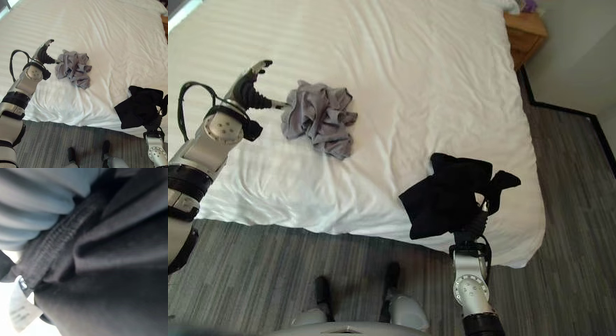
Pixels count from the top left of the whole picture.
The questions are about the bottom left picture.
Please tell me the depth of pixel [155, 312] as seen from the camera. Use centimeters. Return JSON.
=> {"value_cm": 3.7}
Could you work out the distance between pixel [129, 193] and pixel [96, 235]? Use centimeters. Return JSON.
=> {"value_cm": 2.5}
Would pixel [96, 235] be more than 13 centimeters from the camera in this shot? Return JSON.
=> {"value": false}
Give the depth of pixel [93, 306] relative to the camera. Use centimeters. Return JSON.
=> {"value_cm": 5.3}
